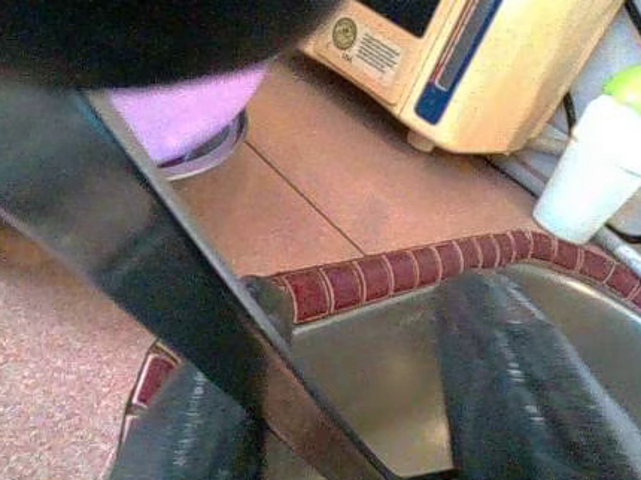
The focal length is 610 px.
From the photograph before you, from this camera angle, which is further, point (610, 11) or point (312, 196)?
point (610, 11)

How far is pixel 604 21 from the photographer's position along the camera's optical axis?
38.3 cm

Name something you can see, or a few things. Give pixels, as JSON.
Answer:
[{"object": "fork", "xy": [285, 395]}]

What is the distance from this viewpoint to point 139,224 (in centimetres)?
5.8

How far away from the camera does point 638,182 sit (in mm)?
343

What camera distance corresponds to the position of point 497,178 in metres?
0.415

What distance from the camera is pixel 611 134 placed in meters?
0.333

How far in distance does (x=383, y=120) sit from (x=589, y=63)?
158mm

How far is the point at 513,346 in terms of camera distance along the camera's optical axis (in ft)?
0.240

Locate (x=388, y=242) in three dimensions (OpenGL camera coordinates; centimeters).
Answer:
(3.1, -0.1, -27.5)

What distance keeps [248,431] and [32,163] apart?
0.037 meters

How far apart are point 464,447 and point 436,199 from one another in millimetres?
270

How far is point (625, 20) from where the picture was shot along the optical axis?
0.417 metres

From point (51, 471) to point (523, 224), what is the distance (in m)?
0.311

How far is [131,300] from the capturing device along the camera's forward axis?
2.43 inches

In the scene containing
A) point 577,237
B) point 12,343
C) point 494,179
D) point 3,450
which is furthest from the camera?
point 494,179

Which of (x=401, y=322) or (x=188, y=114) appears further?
(x=401, y=322)

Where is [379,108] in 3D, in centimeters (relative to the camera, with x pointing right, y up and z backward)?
(4.2, 9.5, -43.2)
